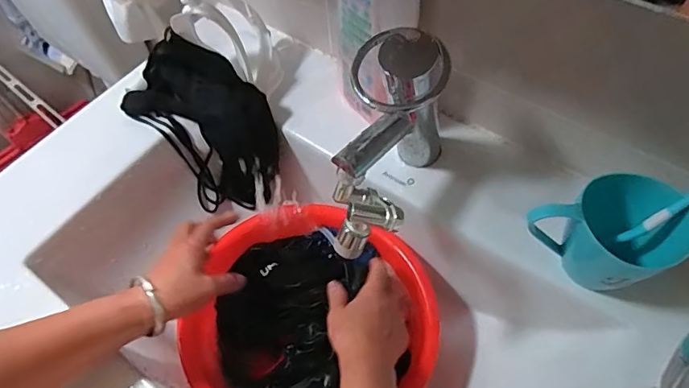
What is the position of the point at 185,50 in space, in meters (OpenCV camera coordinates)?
(-0.192, -0.174, 0.569)

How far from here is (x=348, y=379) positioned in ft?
1.38

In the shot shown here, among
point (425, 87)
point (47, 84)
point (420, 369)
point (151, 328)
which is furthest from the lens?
point (47, 84)

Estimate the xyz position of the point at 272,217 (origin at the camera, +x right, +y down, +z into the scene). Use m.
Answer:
(-0.093, 0.031, 0.609)

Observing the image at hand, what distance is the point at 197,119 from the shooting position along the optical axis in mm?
603

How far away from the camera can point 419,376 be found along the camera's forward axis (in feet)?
1.59

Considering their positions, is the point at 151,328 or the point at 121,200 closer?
the point at 151,328

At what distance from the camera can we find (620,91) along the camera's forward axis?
0.62 metres

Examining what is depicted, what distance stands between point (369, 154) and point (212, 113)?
0.27m

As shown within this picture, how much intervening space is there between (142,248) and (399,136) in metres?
0.37

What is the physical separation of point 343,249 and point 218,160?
0.30m

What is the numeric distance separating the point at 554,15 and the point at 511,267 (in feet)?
1.05

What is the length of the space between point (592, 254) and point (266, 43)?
448 millimetres

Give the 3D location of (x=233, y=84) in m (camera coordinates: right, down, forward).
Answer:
(-0.137, -0.136, 0.582)

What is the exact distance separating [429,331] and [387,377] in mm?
100

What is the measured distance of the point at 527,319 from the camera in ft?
1.75

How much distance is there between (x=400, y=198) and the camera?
526 millimetres

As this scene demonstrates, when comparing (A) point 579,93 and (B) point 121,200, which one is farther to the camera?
(A) point 579,93

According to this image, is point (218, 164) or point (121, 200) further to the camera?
point (218, 164)

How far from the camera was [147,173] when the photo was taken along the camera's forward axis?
0.58 metres

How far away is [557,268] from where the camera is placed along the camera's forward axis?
18.59 inches

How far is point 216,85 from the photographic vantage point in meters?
0.59

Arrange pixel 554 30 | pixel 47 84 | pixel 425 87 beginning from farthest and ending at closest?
1. pixel 47 84
2. pixel 554 30
3. pixel 425 87
